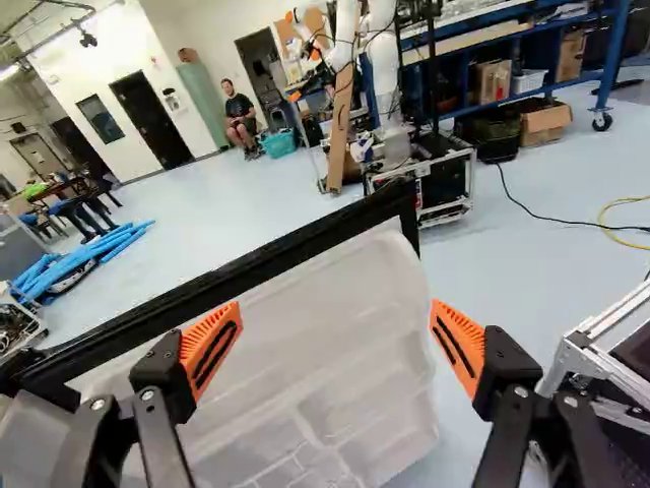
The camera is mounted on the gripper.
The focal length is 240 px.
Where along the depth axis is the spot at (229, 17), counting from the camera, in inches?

The depth is 187.6 inches.

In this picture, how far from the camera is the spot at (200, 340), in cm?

Roughly 13.1 centimetres from the viewpoint.

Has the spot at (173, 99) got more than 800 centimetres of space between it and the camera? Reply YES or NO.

NO.

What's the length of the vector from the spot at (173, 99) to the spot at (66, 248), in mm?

Roughly 4015 millimetres.

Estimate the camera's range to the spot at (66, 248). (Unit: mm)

About 3199 millimetres.

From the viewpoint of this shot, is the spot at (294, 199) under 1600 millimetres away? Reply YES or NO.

NO.

